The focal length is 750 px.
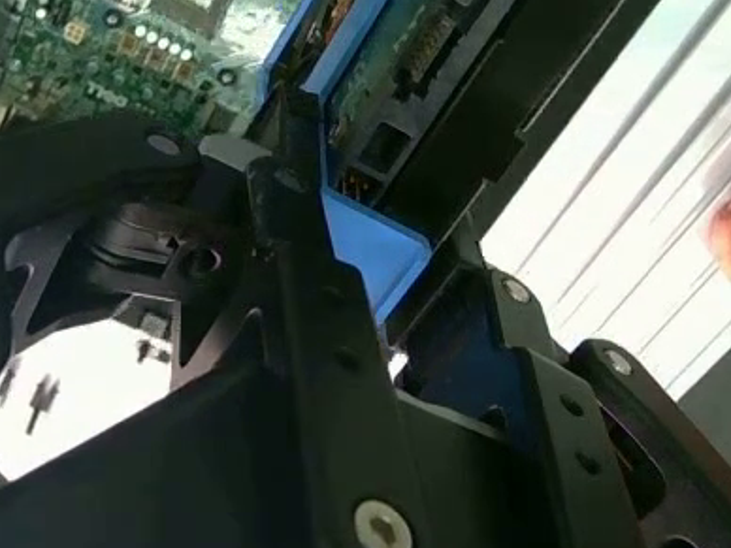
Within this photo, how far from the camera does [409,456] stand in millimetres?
74

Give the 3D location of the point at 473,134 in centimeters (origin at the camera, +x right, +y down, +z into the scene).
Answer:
(1.8, -2.3, 12.4)

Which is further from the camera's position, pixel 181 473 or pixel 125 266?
pixel 125 266

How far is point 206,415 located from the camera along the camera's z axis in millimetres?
76

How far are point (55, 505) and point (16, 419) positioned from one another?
61.4 cm

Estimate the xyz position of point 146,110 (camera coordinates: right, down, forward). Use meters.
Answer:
(-0.137, -0.102, 0.452)

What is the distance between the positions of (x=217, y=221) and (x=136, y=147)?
1.6 cm

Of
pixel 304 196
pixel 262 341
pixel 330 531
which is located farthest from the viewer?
pixel 304 196

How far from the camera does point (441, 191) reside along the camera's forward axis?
0.130 metres

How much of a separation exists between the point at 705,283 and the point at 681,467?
48.3 centimetres

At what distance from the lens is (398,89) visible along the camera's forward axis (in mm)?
123

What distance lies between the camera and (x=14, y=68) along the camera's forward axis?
1.426 feet

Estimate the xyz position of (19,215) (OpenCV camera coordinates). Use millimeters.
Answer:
(-38, -6, 80)

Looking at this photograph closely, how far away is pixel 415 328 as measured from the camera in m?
0.134

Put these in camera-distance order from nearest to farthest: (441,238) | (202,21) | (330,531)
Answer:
(330,531), (441,238), (202,21)

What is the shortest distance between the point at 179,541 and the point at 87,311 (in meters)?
0.046

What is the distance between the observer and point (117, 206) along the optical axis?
9.6cm

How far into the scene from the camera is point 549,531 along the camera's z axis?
7.9 centimetres

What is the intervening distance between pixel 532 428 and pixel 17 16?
43.1 centimetres

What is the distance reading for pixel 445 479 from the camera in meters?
0.083

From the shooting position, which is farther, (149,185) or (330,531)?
(149,185)

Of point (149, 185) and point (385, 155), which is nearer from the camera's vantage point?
point (149, 185)
